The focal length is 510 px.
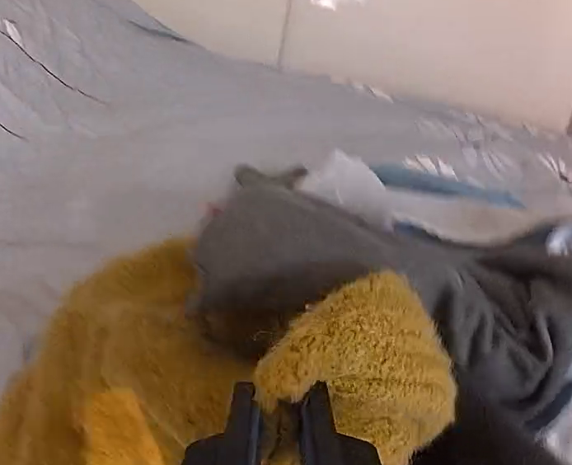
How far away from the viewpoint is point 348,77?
142.7 centimetres

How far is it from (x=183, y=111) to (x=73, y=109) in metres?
0.170

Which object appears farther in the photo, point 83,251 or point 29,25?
point 29,25

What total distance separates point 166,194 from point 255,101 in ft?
1.151

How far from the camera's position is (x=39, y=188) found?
1.677 ft

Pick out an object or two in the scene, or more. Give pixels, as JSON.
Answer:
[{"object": "yellow sweater", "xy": [116, 407]}]

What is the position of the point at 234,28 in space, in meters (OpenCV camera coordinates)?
(-0.138, -0.562, 1.312)

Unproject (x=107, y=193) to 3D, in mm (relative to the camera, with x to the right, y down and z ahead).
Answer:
(-196, -44, 534)

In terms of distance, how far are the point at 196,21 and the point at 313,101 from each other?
1.944ft

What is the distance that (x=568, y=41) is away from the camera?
139.0 cm

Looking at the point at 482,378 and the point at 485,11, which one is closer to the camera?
the point at 482,378

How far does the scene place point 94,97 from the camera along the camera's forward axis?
73.1cm

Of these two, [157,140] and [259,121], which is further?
[259,121]

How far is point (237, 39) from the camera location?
1329 millimetres

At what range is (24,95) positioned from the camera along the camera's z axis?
65.7 cm

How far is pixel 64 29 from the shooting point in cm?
82.9

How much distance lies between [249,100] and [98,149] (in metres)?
0.315

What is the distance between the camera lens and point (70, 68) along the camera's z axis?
2.516 feet
